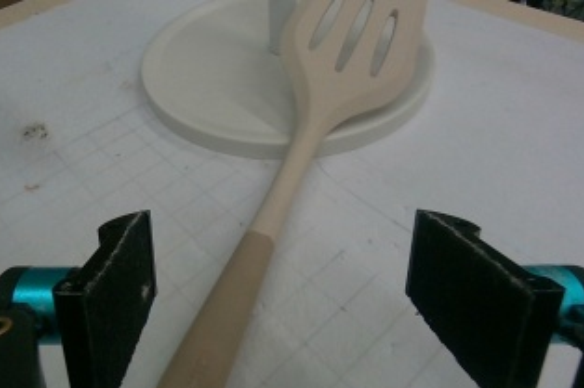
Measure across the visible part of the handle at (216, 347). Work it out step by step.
Physical size ≈ 2.1 cm
Endpoints: (186, 333), (235, 356)
Size in pixels = sqrt((235 - 186)^2 + (356 - 333)^2) = 54 px
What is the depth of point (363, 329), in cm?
17.2
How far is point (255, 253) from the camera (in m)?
0.179
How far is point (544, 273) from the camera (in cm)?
7.4
